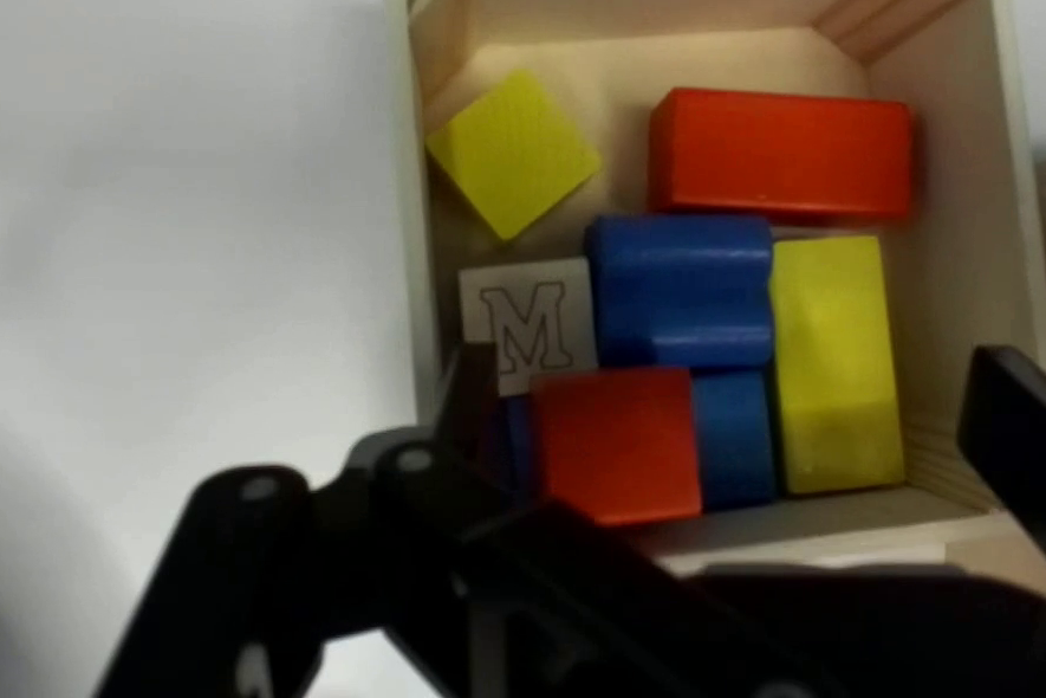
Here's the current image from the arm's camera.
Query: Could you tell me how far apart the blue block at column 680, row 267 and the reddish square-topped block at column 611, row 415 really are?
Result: Straight line: 3.9 cm.
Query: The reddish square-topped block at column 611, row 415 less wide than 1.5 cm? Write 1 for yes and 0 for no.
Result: 0
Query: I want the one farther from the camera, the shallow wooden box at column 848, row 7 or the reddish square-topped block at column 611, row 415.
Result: The shallow wooden box sits farther back.
